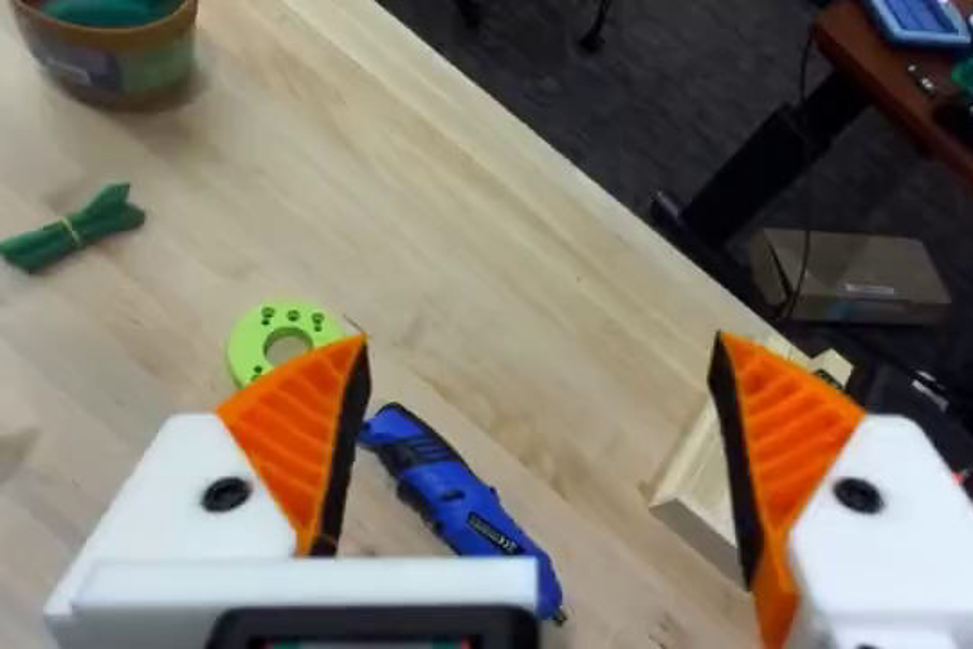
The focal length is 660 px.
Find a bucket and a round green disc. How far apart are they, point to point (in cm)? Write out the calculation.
Bucket: at (125, 65), depth ≈ 54.2 cm
Round green disc: at (276, 321), depth ≈ 53.0 cm
Offset across the image ≈ 24.7 cm
Depth offset = 54.2 − 53.0 = 1.2 cm
Straight-line distance = √(offset across the image² + depth offset²) = √(24.7² + 1.2²) = 24.7 cm
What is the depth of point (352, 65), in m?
0.700
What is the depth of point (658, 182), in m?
2.044
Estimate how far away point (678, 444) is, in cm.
62.9
